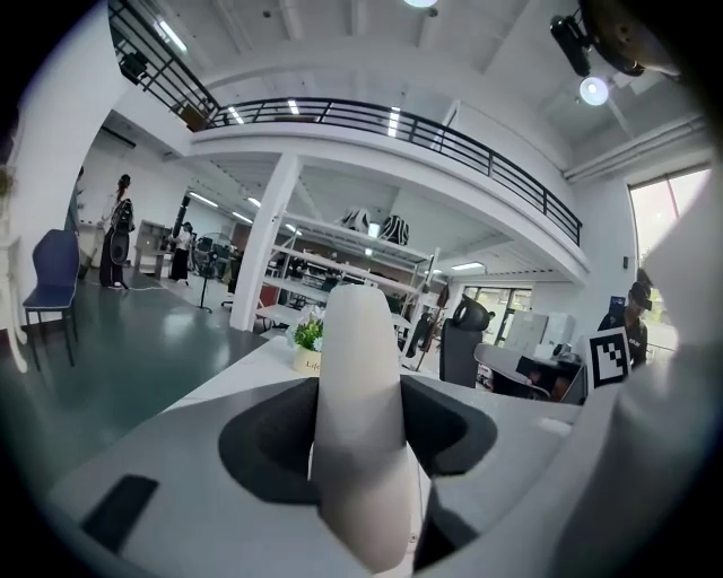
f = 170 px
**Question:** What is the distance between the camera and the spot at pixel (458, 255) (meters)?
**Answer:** The camera is separated from the spot at pixel (458, 255) by 3.629 m.

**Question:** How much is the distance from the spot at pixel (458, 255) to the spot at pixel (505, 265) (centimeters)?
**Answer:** Taking depth into account, the spot at pixel (458, 255) and the spot at pixel (505, 265) are 114.7 cm apart.

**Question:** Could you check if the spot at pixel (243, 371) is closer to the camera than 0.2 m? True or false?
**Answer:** False.

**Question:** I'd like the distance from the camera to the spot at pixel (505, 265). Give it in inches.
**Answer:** The camera is separated from the spot at pixel (505, 265) by 125.0 in.

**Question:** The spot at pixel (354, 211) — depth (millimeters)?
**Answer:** The spot at pixel (354, 211) sits 1935 mm from the camera.

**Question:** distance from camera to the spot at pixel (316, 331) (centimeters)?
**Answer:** The distance from the camera to the spot at pixel (316, 331) is 43.3 cm.

